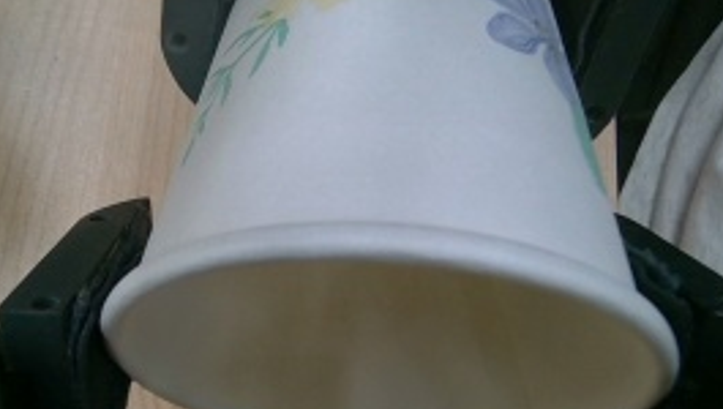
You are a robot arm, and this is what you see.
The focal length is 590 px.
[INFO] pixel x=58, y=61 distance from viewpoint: 17.0 centimeters.
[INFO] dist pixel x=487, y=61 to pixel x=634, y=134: 18.9 centimeters.
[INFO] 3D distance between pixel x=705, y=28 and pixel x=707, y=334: 20.8 centimeters.
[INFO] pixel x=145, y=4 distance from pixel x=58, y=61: 3.3 centimeters.
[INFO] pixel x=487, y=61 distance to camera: 6.4 centimeters.
